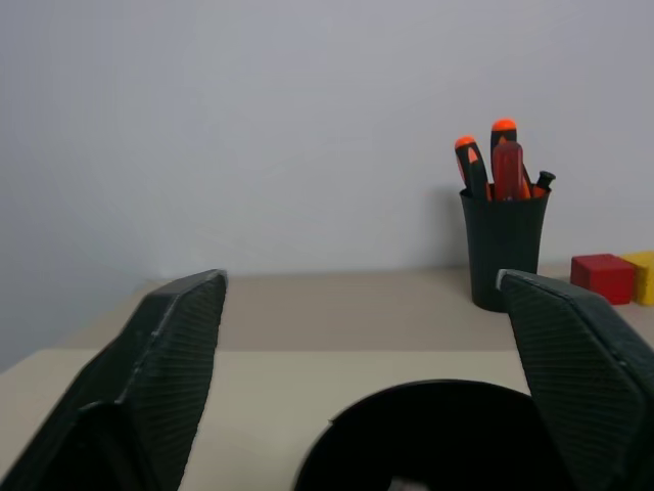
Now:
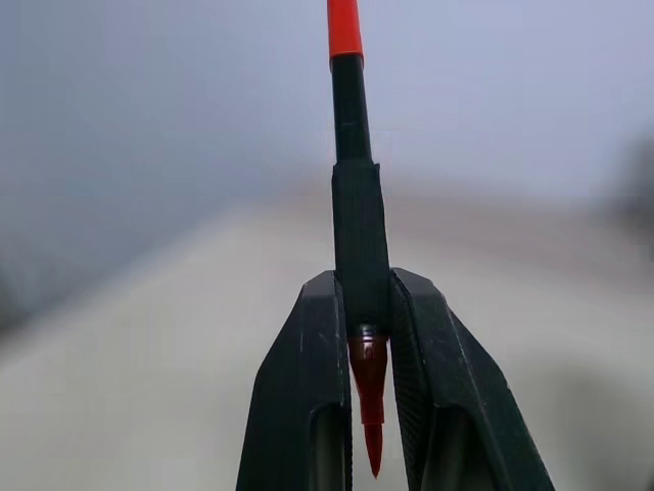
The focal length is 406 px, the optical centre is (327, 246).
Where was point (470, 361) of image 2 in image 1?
on the gripper
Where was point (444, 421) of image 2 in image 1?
on the gripper
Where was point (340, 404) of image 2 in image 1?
on the gripper
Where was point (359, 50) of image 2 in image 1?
moved
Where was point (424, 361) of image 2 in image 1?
on the gripper
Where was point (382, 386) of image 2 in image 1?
on the gripper
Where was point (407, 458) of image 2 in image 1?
on the gripper
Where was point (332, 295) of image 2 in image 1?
on the gripper
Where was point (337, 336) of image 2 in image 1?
on the gripper
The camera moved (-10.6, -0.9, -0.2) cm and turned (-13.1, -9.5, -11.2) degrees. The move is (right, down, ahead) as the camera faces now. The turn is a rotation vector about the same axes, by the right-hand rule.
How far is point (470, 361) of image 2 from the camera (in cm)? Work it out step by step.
Match in image 1: it moves with the camera, so can't triangulate
Estimated depth ≈ 6.6 cm
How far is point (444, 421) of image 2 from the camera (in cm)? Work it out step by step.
Match in image 1: it moves with the camera, so can't triangulate
Estimated depth ≈ 6.0 cm
